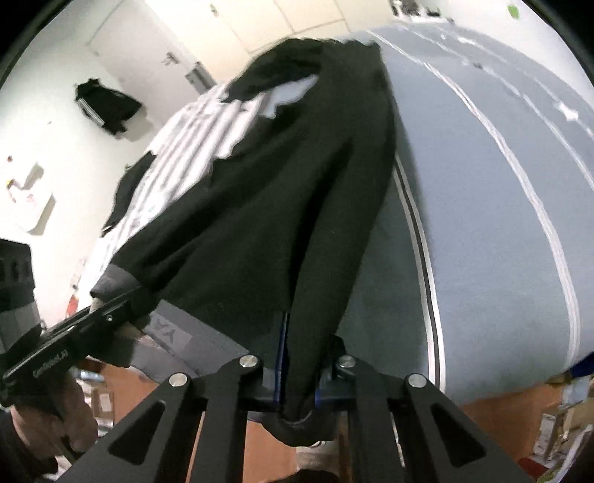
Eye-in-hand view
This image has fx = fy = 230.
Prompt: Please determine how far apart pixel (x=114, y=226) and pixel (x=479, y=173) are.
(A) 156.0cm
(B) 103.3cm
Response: (B)

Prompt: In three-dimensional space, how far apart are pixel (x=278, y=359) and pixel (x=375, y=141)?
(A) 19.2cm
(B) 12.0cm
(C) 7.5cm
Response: (A)

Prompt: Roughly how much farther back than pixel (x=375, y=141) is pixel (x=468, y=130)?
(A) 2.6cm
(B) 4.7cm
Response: (B)

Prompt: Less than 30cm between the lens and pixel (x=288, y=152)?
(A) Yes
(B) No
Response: (A)

